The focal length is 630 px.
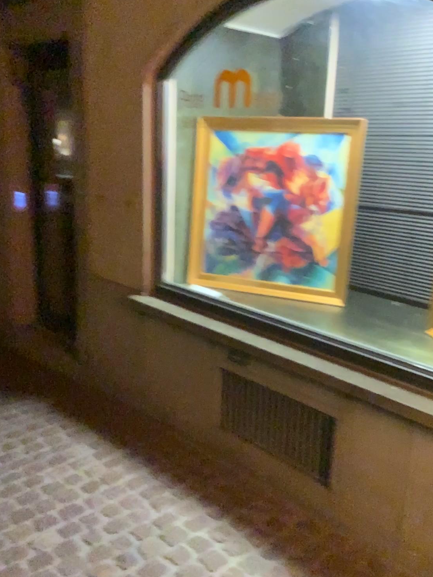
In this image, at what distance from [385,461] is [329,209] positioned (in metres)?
1.33

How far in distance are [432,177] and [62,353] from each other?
2.67m

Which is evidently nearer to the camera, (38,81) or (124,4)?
(124,4)

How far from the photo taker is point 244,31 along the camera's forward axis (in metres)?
3.36

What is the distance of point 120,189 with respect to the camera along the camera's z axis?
3.42 m

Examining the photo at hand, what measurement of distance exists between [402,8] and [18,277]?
3114 millimetres

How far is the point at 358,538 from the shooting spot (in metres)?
2.40

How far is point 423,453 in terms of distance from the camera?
84.5 inches

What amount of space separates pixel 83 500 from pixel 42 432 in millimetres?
740

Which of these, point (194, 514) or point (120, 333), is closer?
point (194, 514)

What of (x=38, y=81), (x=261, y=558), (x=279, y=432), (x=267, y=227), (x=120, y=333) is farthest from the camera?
(x=38, y=81)

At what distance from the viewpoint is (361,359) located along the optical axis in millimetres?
2406

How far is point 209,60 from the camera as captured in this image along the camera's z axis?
3330mm

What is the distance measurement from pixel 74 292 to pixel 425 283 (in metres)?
2.66

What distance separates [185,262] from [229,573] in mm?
1730

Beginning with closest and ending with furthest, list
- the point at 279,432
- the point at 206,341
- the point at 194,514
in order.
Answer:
the point at 194,514 < the point at 279,432 < the point at 206,341

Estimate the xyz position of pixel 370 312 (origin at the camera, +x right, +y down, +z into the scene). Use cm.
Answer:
(75, 12, 302)

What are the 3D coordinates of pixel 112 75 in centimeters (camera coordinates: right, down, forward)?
(-55, -113, 335)

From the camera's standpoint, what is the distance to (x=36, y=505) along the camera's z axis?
267 cm

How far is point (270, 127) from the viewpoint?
273cm

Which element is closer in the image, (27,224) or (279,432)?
(279,432)

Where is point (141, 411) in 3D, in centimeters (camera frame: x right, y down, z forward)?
(-42, 69, 351)

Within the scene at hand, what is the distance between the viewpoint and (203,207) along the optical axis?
3.43 m
